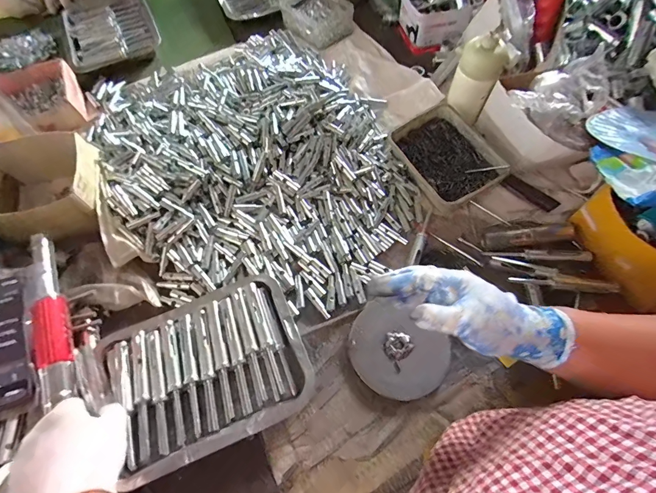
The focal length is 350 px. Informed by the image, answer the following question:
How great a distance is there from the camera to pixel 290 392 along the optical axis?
432 mm

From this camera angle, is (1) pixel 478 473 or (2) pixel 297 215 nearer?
(1) pixel 478 473

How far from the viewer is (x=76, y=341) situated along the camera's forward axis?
1.513 ft

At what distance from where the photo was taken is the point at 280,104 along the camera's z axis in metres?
0.622

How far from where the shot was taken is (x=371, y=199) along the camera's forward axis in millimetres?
565

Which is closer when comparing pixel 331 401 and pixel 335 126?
pixel 331 401

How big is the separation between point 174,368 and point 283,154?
36.3 centimetres

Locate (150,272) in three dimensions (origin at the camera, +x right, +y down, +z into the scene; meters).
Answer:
(-0.271, 0.040, 0.538)

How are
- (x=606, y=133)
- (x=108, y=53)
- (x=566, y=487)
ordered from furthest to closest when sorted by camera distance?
(x=108, y=53)
(x=606, y=133)
(x=566, y=487)

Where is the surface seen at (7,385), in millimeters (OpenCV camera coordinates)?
(-365, 159, 400)

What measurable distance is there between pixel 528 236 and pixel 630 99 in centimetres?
33.2

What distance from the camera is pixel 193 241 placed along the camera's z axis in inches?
21.02

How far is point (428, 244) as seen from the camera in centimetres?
54.0

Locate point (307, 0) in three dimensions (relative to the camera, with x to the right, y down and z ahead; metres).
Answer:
(-0.047, -0.563, 0.804)

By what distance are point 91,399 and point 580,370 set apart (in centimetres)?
49.1

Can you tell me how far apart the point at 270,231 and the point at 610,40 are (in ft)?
2.311

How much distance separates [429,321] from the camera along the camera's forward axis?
307mm

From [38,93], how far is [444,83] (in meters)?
0.796

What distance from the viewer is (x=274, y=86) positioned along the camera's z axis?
637 millimetres

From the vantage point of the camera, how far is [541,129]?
0.516 metres

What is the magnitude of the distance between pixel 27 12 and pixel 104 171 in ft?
2.039

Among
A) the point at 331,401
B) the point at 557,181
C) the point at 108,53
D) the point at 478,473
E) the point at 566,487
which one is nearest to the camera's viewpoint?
the point at 566,487

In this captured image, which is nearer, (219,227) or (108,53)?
(219,227)
